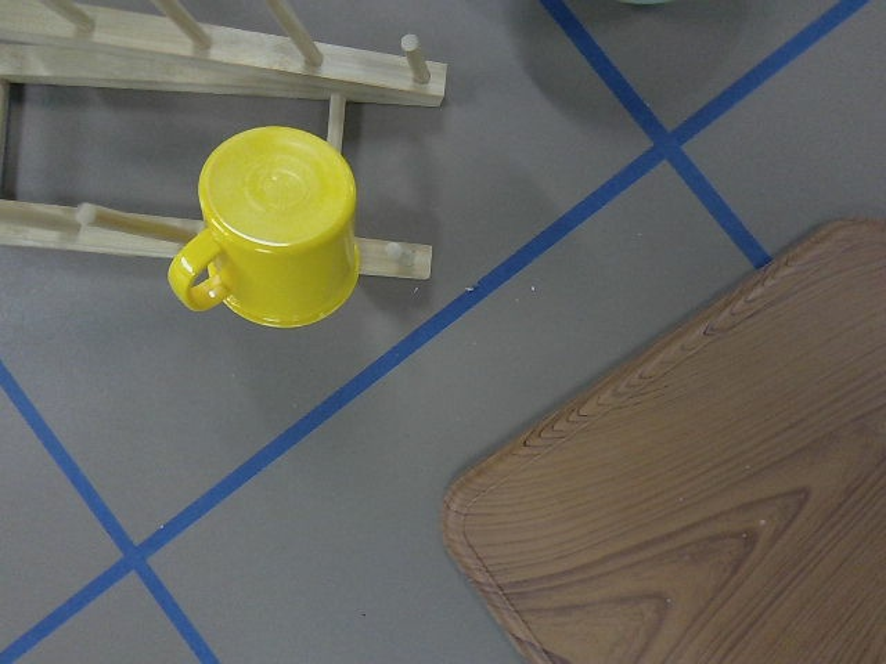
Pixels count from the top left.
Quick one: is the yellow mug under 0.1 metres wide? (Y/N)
Y.
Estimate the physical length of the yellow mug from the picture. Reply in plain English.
0.095 metres.
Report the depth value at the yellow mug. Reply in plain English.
Somewhere near 0.265 metres.
